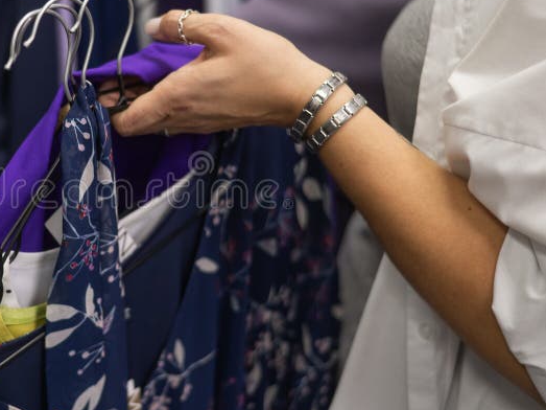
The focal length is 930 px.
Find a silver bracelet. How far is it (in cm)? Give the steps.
Position in the image: (315, 105)
Edge pixels: (291, 138), (339, 73)
Apparent span = √((339 - 291)² + (138 - 73)²) = 81 px
Physical span ≈ 5.8 cm
Depth = focal length · physical span / apparent span = 930 · 5.8 / 81 = 66.6 cm
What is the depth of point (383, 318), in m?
0.743
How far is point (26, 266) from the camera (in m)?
0.667
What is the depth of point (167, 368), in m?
0.712
